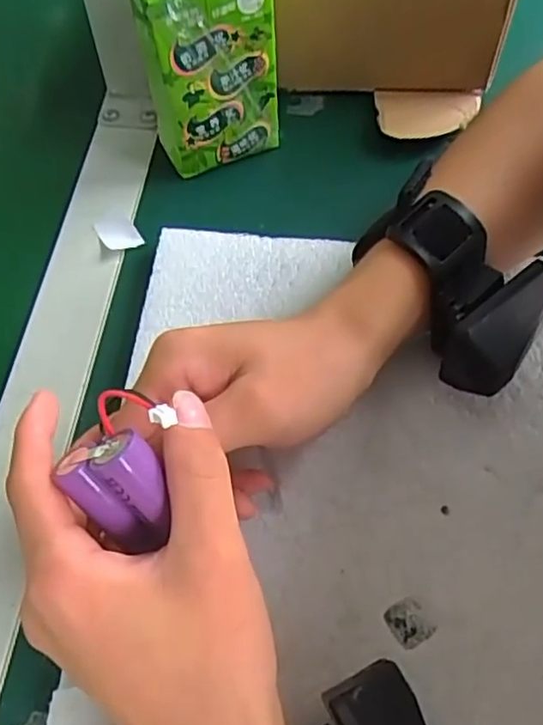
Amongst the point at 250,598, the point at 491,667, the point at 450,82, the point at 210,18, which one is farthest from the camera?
the point at 450,82

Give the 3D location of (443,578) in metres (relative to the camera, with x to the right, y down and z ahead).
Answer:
(0.072, 0.090, 0.267)

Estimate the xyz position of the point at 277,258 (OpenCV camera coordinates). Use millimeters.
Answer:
(3, -55, 350)

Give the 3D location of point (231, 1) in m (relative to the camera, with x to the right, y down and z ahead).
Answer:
(-0.020, -0.173, 0.325)

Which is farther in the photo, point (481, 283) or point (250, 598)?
point (481, 283)

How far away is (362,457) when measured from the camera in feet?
0.961

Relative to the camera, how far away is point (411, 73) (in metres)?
0.415

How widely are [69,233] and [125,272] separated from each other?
45mm

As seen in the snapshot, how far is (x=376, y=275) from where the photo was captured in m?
0.279

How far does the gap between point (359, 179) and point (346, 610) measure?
10.32 inches

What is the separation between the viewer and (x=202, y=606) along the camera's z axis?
190mm

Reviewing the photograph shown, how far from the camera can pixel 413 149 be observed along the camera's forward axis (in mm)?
401

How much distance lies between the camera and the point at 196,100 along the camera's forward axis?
35.7 cm

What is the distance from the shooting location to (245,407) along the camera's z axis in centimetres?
22.8

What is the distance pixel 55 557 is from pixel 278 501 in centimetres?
11.2

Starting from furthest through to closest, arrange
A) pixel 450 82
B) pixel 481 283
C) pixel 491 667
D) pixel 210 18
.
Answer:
pixel 450 82, pixel 210 18, pixel 481 283, pixel 491 667

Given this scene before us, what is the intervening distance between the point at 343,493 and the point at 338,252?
0.132m

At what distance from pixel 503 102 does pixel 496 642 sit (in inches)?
9.99

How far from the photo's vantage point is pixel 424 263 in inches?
11.18

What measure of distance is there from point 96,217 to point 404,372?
0.199 metres

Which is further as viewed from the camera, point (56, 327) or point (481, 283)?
point (56, 327)

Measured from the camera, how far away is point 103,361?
0.328m

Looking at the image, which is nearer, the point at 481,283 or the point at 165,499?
the point at 165,499
